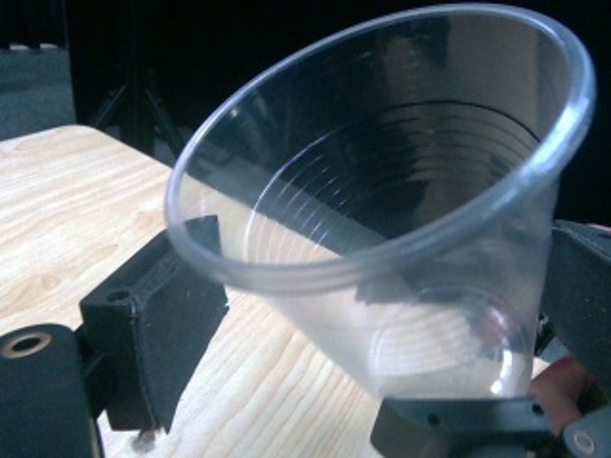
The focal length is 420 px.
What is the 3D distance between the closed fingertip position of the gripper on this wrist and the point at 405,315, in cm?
4.9

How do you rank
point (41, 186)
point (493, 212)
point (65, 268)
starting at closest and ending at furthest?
1. point (493, 212)
2. point (65, 268)
3. point (41, 186)

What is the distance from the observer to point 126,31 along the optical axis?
1.237m

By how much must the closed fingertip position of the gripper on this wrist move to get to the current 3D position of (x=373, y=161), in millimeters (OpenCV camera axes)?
(-1, -26, 1)

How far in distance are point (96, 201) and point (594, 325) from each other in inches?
16.40

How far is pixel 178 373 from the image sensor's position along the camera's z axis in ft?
0.261

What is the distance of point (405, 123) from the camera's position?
106mm

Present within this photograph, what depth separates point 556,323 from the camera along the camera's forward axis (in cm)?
8.5

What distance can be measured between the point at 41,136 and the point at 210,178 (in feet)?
1.558

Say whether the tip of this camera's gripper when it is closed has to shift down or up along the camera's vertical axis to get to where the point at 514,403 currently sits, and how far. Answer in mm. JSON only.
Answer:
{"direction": "down", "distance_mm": 35}

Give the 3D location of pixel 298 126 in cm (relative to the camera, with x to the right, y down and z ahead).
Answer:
(-0.1, -2.6, 10.5)

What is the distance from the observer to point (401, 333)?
6.9 centimetres

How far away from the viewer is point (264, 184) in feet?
0.337

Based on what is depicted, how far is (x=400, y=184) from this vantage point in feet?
0.382

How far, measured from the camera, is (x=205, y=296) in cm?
8.8

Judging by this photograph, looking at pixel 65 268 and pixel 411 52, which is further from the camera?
pixel 65 268

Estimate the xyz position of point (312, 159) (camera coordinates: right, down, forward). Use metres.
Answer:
(0.002, -0.018, 0.109)

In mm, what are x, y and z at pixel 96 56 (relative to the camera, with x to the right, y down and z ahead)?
(-612, -510, 1277)

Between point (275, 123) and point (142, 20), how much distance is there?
4.395ft

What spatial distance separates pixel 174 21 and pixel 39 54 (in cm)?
130.0

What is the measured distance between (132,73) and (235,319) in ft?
3.933

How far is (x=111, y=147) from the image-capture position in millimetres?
484

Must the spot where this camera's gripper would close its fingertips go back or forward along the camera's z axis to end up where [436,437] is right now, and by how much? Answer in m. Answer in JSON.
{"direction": "back", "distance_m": 0.021}

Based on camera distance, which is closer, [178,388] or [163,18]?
[178,388]

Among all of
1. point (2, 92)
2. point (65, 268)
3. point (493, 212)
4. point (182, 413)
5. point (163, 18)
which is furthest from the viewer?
point (2, 92)

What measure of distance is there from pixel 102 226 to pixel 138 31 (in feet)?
3.492

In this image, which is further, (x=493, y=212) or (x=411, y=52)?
(x=411, y=52)
